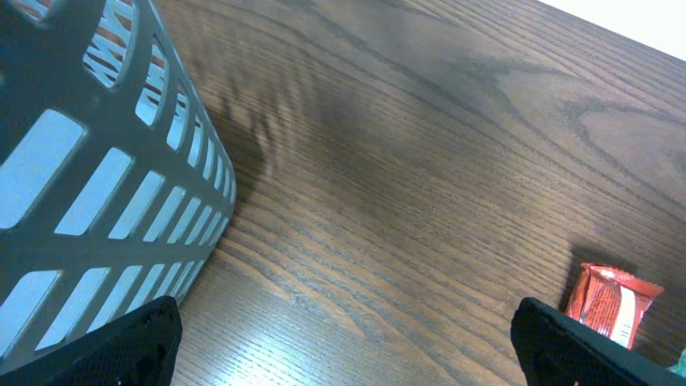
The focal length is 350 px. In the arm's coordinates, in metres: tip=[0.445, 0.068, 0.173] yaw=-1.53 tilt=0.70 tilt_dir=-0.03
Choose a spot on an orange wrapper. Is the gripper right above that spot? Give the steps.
Orange wrapper: at (613, 296)
Going straight down, the gripper lands at: (329, 294)
Gap right in the picture ≈ 0.200 m
Gap up in the picture ≈ 0.001 m
Picture right, in the arm's axes = (cos(yaw), sin(yaw)) = (cos(-1.53), sin(-1.53)) = (0.041, -0.999)
Picture up, in the arm's axes = (-sin(yaw), cos(yaw)) = (0.999, 0.041)
Move = gap right × picture right + gap up × picture up = 0.200 × (0.041, -0.999) + 0.001 × (0.999, 0.041) = (0.009, -0.200) m
Target = tip + move = (0.445, 0.068) + (0.009, -0.200) = (0.454, -0.132) m
Length of the move = √(0.009² + (-0.200)²) = 0.200 m
Lined up (within 0.02 m)? 0.200 ≥ 0.02, so no
